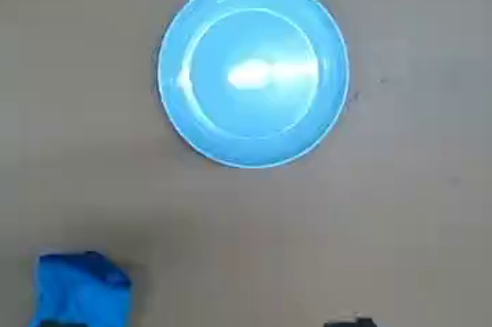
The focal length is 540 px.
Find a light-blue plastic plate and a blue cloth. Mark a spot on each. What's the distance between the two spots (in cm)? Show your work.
Light-blue plastic plate: at (253, 73), depth: about 57.1 cm
Blue cloth: at (80, 287), depth: about 55.6 cm
Difference in the image plane: about 28.9 cm
Depth difference = 57.1 - 55.6 = 1.5 cm
Straight-line distance = sqrt(difference in the image plane^2 + depth difference^2) = sqrt(28.9^2 + 1.5^2) = 28.9 cm
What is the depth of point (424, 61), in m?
0.58
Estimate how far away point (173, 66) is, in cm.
56.1
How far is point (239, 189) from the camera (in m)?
0.59
